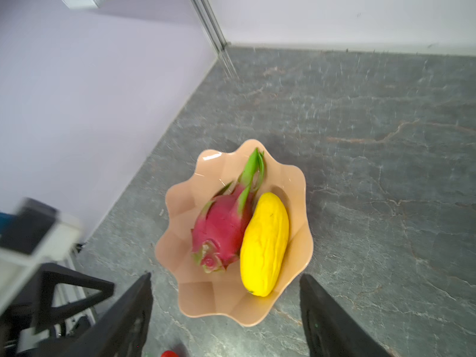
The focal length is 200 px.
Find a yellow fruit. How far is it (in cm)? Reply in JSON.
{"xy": [264, 244], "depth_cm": 24.6}
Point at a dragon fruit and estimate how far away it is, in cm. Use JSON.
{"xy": [222, 228], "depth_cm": 27.4}
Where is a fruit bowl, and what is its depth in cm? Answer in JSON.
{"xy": [208, 297], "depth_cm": 28.3}
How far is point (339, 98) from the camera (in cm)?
36.9
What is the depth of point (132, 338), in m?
0.080
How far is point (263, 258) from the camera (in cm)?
24.0
